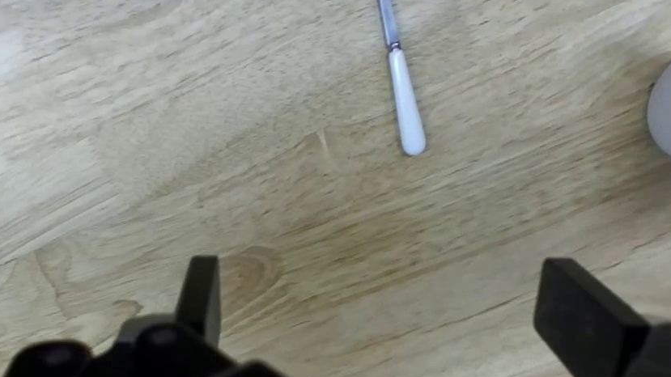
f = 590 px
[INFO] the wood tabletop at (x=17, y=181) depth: 14 inches.
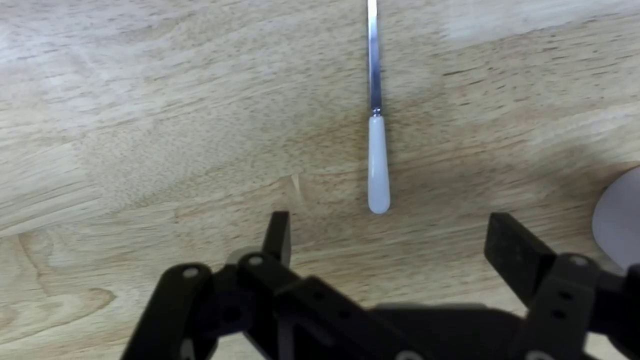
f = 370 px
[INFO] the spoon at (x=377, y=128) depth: 8 inches.
